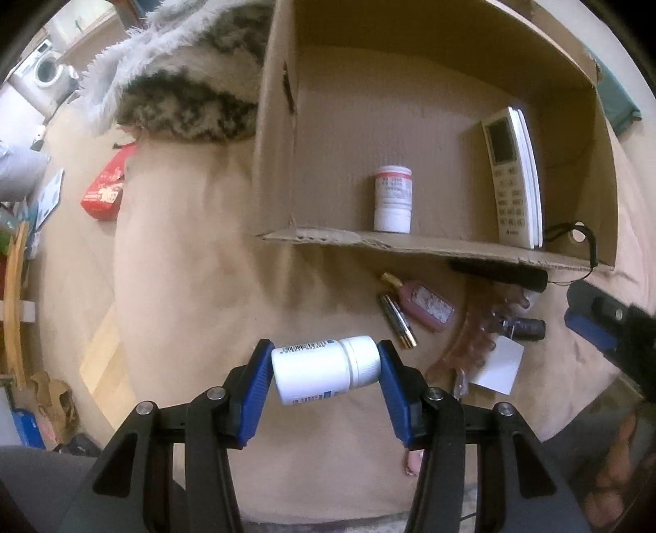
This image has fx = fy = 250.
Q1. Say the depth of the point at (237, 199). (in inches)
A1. 7.0

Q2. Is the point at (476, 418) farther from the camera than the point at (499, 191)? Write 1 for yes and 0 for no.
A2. 0

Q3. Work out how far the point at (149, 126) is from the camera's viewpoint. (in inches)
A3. 6.5

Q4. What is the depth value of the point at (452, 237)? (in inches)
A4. 7.4

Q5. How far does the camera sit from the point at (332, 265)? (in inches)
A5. 6.9

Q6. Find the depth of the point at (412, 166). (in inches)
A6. 7.1

